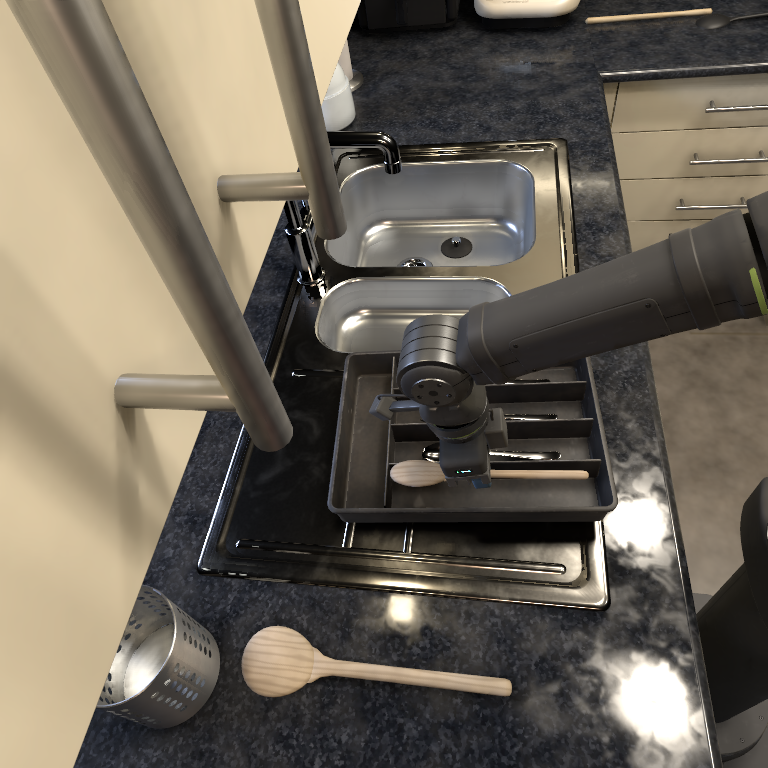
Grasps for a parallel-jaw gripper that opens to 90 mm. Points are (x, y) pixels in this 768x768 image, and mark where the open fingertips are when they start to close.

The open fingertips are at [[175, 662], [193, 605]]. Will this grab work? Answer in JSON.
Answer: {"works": false, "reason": "finger_hits_object"}

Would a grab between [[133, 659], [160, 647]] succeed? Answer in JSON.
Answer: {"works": false, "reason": "misses"}

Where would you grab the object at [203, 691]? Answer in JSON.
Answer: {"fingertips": [[171, 630], [197, 619]]}

